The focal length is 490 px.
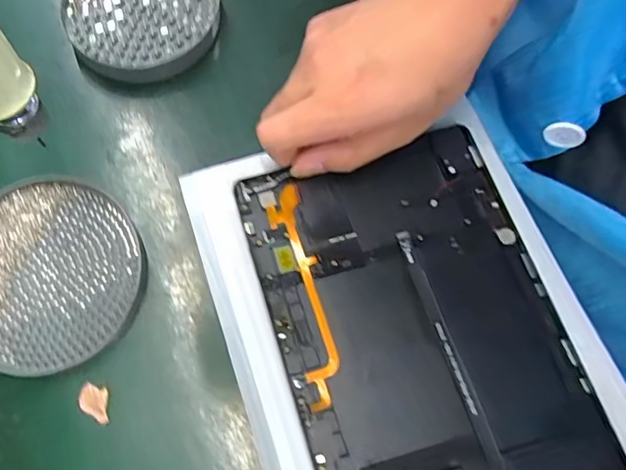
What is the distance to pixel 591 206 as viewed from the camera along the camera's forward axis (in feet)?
1.026

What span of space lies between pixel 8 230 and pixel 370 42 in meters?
0.238

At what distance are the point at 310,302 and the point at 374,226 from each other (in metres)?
0.061

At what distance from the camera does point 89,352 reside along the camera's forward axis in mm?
264

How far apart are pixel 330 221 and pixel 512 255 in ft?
0.355

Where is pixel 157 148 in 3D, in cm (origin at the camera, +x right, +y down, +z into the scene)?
(-10.5, -5.8, 31.3)

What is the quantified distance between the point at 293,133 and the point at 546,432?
0.206m

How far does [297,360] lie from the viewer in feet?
0.922

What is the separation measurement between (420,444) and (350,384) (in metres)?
0.045

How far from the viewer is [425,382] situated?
11.42 inches

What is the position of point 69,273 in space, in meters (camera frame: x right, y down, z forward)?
(-0.146, 0.023, 0.276)

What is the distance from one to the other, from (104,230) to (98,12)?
0.167 m

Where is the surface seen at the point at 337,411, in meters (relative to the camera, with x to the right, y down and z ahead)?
(0.010, 0.092, 0.277)

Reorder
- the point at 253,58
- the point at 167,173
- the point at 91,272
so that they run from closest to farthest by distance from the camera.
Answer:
the point at 91,272 < the point at 167,173 < the point at 253,58

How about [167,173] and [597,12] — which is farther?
[167,173]

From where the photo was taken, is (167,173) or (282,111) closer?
(282,111)

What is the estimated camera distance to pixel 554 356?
30.6 centimetres

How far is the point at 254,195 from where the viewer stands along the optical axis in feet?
0.968

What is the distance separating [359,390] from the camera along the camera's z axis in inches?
11.13

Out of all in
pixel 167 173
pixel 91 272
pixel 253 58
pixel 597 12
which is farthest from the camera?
pixel 253 58

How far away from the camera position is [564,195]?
32.6 centimetres

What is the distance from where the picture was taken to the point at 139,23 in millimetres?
327
